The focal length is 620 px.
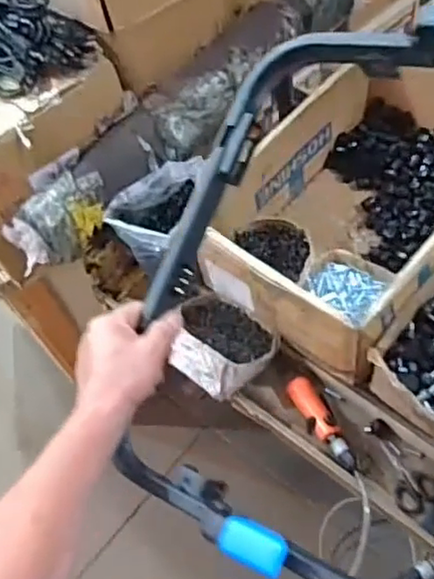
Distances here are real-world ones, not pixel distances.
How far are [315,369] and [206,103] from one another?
0.498 metres

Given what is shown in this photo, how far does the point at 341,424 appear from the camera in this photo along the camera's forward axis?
982mm

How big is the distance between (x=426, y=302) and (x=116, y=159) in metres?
0.562

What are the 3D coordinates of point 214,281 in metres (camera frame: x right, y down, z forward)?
(0.000, -0.008, 1.072)

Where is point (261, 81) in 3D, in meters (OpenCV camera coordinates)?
(0.051, -0.219, 0.703)

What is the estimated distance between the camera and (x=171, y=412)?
1.617 metres

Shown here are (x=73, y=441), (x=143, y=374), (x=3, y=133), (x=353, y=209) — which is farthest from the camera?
(x=353, y=209)

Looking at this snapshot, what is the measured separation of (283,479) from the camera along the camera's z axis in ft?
5.201

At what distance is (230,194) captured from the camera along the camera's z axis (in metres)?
1.090

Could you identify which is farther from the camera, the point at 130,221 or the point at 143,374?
the point at 130,221

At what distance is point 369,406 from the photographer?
3.191 feet

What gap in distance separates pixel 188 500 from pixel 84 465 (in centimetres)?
9.6

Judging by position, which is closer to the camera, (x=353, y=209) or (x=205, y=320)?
(x=205, y=320)

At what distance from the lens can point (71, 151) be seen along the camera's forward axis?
1.130m

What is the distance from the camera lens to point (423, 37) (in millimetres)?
576

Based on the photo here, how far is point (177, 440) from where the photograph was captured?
1.612 meters

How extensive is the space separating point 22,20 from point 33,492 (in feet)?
2.795

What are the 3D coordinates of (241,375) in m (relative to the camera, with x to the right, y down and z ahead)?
(0.039, 0.137, 0.965)

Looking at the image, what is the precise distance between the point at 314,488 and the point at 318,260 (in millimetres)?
768

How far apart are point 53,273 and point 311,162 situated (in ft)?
1.860

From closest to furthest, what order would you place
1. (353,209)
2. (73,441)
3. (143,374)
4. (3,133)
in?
(73,441) → (143,374) → (3,133) → (353,209)

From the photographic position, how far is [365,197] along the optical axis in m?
1.184

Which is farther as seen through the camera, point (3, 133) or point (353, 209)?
point (353, 209)
